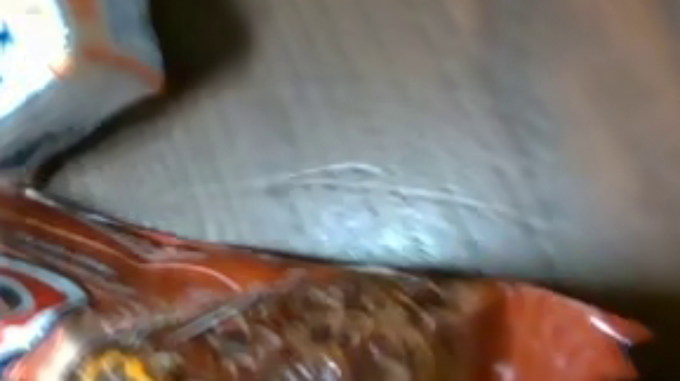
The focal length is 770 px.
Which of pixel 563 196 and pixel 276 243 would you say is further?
pixel 276 243

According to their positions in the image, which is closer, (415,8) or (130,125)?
(415,8)

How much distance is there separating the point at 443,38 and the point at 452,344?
47 mm

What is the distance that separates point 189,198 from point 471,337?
0.066 m

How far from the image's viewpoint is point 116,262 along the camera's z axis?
131 millimetres

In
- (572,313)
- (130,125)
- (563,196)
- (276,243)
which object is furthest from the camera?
(130,125)

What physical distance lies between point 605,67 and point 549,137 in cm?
1.1

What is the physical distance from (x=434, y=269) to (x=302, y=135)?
3.1 cm

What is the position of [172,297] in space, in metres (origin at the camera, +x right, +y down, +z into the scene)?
(-0.026, 0.017, 0.118)

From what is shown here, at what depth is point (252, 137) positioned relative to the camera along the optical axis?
0.432ft

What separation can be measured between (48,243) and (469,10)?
0.083 metres

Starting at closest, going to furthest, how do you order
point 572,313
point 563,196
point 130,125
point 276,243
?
point 572,313
point 563,196
point 276,243
point 130,125

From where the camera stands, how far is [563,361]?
8.5cm

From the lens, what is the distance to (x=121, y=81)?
131 mm

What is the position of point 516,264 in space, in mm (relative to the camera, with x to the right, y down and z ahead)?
(22, 10, 107)

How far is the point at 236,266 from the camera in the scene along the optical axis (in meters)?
0.124

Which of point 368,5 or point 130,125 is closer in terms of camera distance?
point 368,5

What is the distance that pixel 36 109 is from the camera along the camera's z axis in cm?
12.9

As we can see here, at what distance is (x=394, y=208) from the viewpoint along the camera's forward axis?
0.117 metres

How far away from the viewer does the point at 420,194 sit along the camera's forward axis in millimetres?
115

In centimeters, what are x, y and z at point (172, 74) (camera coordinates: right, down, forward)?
(-3.2, -2.2, 14.3)

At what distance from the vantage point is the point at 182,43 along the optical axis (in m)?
0.143

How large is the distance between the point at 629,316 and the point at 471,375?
0.024 m
